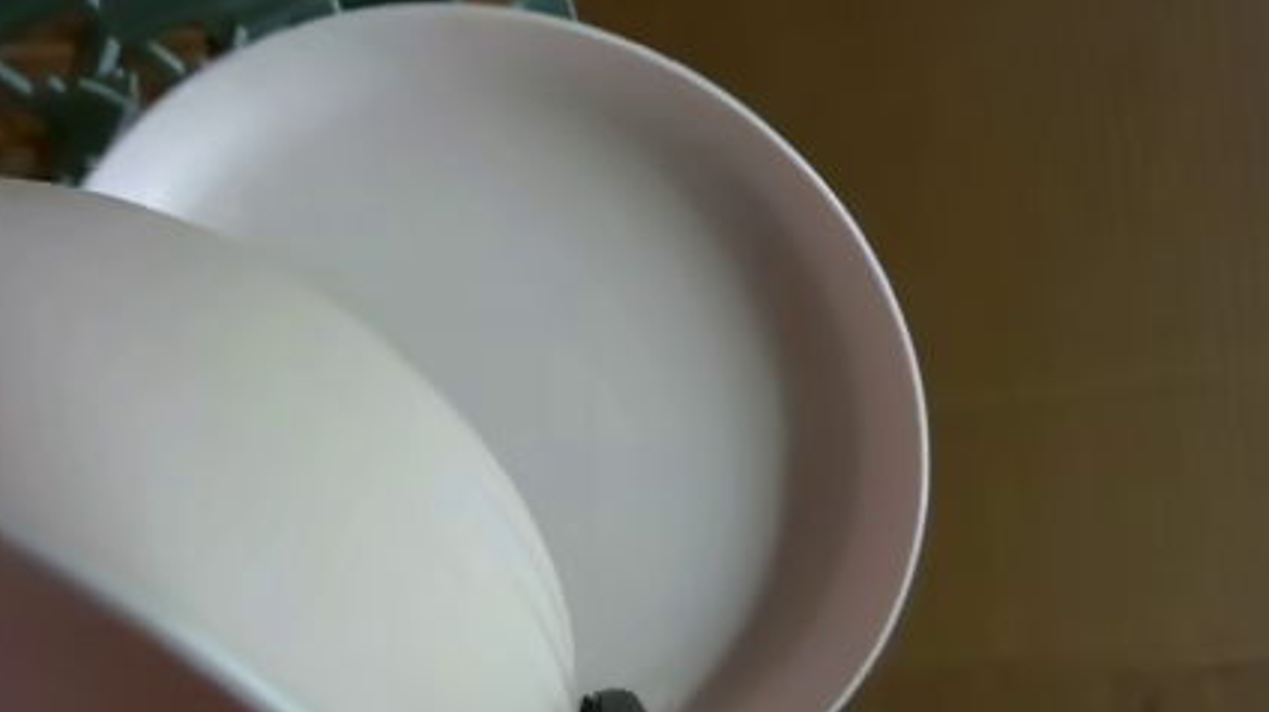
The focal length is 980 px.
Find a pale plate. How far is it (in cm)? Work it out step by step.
Pixel: (480, 166)
Endpoints: (301, 26), (890, 622)
Apparent size = sqrt((890 - 301)^2 + (622 - 26)^2) = 838 px
Physical size ≈ 16.0 cm
Depth = focal length * physical size / apparent size = 980 * 16.0 / 838 = 18.7 cm
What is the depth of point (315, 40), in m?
0.170
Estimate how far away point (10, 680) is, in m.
0.124
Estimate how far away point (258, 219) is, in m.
0.190
